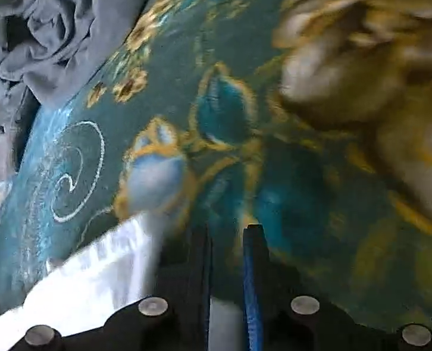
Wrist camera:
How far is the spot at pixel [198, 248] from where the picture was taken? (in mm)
Around 110 mm
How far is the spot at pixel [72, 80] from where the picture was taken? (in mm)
Around 332 mm
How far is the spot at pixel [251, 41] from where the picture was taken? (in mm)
Around 186 mm
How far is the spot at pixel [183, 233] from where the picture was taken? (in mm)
Around 171 mm
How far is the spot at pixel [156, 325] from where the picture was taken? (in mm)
Around 79 mm
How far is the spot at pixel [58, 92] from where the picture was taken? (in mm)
Around 345 mm
